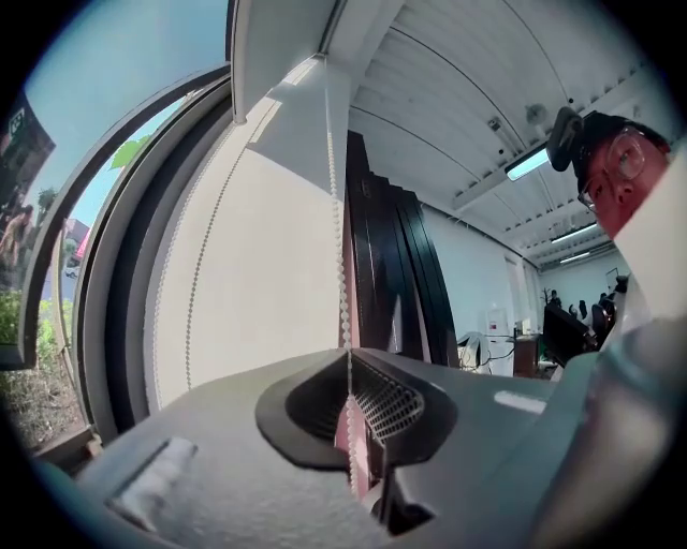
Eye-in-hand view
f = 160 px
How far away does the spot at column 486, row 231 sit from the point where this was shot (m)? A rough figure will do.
roughly 2.5 m
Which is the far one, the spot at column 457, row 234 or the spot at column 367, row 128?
the spot at column 457, row 234
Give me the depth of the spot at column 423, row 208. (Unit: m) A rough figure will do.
roughly 2.0 m
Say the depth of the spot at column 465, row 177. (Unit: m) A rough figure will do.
roughly 1.6 m
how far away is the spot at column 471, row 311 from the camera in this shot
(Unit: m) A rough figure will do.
roughly 1.9 m
